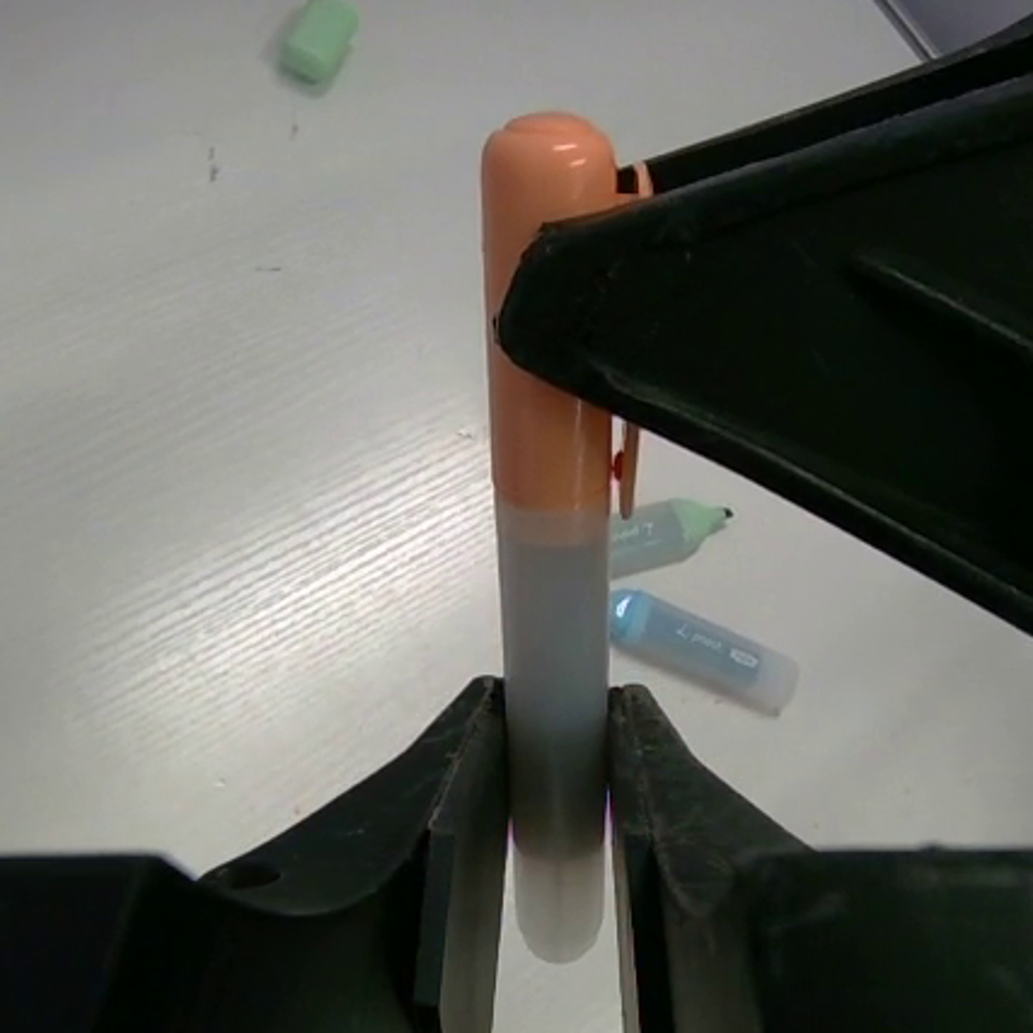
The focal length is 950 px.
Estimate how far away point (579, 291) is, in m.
0.094
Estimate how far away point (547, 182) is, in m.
0.095
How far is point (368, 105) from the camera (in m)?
0.439
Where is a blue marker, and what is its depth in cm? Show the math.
Position in the image: (664, 635)
Endpoints: (687, 679), (711, 623)
Size in the image = sqrt((711 - 687)^2 + (679 - 623)^2) = 61 px
Actual size: about 2.5 cm
Depth = focal length * actual size / size in the image = 950 * 2.5 / 61 = 38.9 cm
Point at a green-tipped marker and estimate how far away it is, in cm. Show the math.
Position in the image: (664, 533)
Endpoints: (661, 502), (676, 563)
Size in the image = sqrt((676 - 661)^2 + (563 - 502)^2) = 63 px
Actual size: about 2.7 cm
Depth = focal length * actual size / size in the image = 950 * 2.7 / 63 = 40.7 cm
